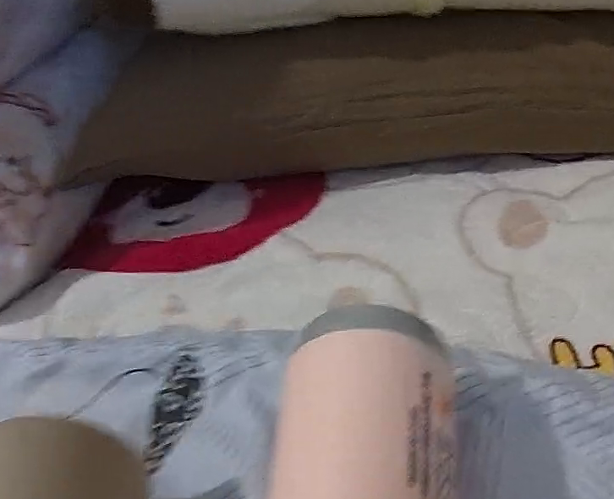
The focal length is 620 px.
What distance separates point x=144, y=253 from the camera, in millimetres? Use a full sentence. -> The camera is separated from point x=144, y=253 by 405 mm.
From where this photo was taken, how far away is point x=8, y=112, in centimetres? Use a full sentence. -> Point x=8, y=112 lies at roughly 39.0 cm from the camera.
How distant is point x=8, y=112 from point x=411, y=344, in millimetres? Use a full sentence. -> The distance from point x=411, y=344 to point x=8, y=112 is 331 mm.
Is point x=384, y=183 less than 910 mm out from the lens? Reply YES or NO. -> YES
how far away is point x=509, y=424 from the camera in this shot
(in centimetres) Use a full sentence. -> In camera coordinates, point x=509, y=424 has a depth of 22.7 cm.
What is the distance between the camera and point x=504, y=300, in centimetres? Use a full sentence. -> The z-distance from the camera to point x=504, y=300 is 29.6 cm.
